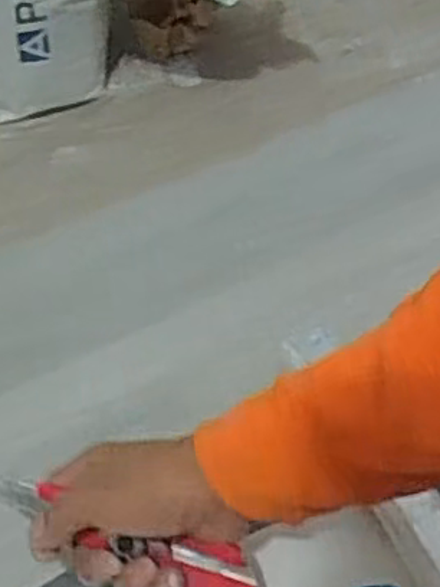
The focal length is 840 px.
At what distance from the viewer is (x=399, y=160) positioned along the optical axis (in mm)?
831

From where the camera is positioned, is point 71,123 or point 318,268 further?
point 71,123

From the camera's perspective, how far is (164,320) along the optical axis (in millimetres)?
686

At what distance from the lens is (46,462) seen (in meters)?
0.611

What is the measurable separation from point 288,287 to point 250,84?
0.992ft

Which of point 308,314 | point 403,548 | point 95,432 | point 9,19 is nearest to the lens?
point 403,548

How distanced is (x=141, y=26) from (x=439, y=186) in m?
0.363

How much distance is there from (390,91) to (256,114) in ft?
0.480

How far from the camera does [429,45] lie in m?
0.983

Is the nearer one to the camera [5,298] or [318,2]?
[5,298]

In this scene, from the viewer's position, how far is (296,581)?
0.529m

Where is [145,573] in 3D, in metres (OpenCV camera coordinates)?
(-0.042, 0.154, 0.483)

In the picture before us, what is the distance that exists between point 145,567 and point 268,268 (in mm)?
314

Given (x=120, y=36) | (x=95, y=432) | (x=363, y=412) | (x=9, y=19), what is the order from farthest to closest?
(x=120, y=36)
(x=9, y=19)
(x=95, y=432)
(x=363, y=412)

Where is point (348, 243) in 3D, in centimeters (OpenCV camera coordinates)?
(11.4, -4.5, 75.3)

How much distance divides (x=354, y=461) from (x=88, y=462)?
0.490 ft

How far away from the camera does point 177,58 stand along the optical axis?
3.089 ft

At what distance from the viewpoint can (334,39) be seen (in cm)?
98.8

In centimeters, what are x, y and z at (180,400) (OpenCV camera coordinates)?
(-3.1, 8.1, 65.2)

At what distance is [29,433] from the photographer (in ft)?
2.040

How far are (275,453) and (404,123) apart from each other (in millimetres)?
520

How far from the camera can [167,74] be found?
0.944 m

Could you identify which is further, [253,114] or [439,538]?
[253,114]
